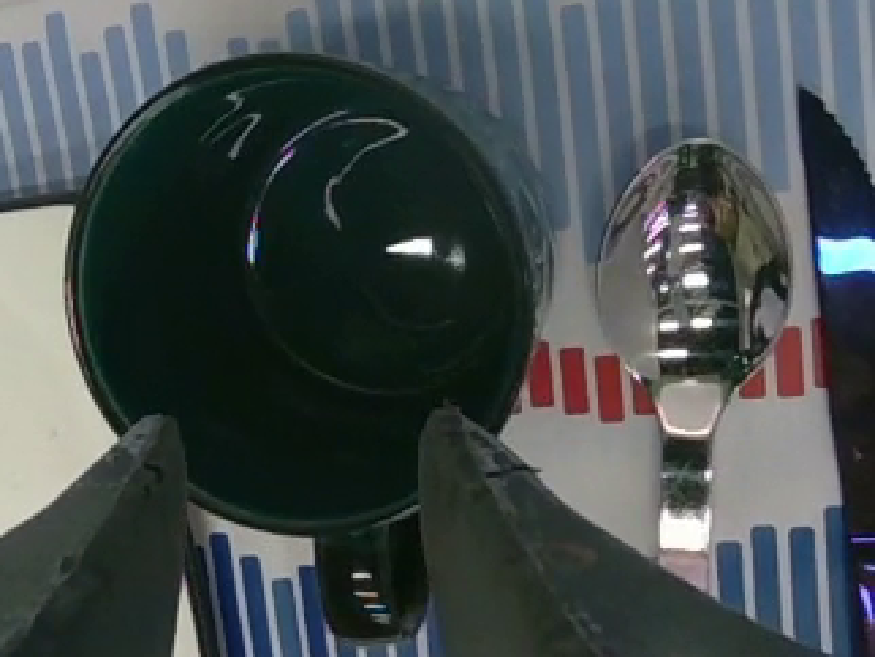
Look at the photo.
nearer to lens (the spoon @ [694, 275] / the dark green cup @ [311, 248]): the spoon
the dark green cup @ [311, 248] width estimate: 8.8 cm
